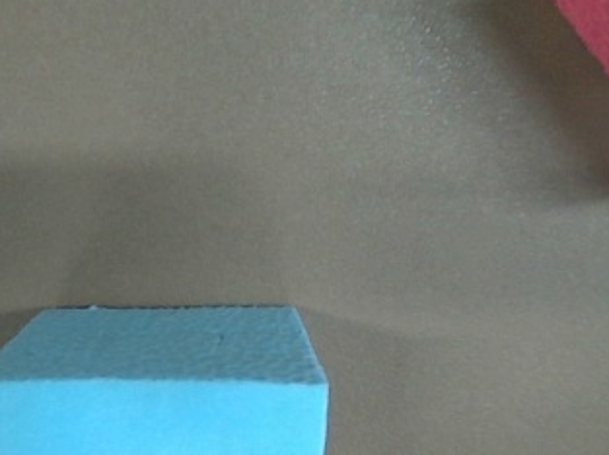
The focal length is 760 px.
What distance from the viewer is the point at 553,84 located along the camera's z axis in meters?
0.179

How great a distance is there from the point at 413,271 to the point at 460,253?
12 mm

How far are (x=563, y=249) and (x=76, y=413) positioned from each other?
12.1 centimetres

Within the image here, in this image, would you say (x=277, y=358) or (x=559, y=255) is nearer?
(x=277, y=358)

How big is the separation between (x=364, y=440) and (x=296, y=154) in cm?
7.3

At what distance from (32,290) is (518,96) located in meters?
0.122

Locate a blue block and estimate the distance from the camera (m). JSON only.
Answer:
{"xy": [146, 448], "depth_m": 0.117}

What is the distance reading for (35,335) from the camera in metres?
0.147

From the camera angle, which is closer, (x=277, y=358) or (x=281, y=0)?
(x=277, y=358)

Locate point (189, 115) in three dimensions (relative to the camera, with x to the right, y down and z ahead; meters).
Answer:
(-0.027, -0.026, 0.173)

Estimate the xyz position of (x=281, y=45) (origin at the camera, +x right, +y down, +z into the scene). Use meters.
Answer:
(-0.006, -0.041, 0.173)

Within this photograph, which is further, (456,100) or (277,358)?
(456,100)

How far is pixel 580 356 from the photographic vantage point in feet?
0.620

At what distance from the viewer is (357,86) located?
0.175 m

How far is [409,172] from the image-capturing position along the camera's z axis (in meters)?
0.179

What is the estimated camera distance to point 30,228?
0.569ft

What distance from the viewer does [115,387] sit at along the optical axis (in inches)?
4.51

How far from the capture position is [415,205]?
180 mm
